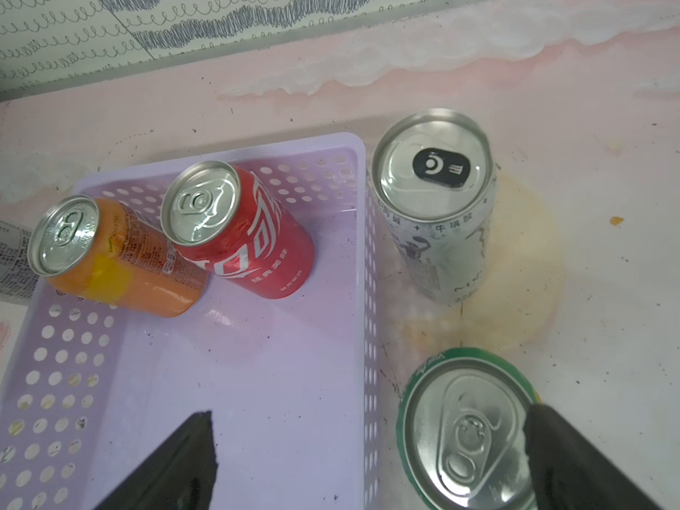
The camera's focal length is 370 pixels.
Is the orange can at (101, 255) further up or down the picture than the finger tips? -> The orange can at (101, 255) is further up in the picture.
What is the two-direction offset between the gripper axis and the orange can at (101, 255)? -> The in-plane displacement from the gripper axis to the orange can at (101, 255) amounts to 17.5 centimeters left and 3.8 centimeters down.
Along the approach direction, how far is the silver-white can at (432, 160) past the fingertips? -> 9.4 centimeters ahead.
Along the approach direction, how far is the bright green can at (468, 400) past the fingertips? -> 4.3 centimeters ahead.
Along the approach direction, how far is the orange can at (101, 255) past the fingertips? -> 13.9 centimeters ahead.
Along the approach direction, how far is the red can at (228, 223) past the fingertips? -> 12.8 centimeters ahead.
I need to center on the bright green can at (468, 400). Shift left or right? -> The bright green can at (468, 400)? right.
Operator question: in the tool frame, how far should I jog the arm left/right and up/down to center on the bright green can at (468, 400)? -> Aligning the claw with the bright green can at (468, 400) in the gripper's own frame takes 4.1 centimeters right and 4.3 centimeters down.
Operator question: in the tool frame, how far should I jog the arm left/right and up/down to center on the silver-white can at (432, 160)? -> Move the gripper 2.8 centimeters right and 3.7 centimeters up.
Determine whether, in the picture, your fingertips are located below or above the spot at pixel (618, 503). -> In the picture, the fingertips are above the spot at pixel (618, 503).
